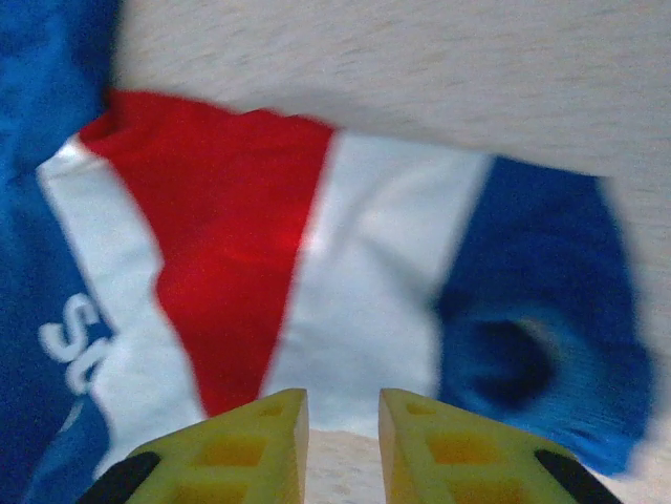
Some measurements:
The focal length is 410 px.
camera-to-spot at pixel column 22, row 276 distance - 26.3 cm.
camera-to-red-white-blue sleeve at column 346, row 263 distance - 21.6 cm.
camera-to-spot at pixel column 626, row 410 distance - 17.7 cm.
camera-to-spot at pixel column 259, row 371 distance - 21.7 cm.
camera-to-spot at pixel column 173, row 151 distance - 25.5 cm.
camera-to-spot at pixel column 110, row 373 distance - 23.2 cm.
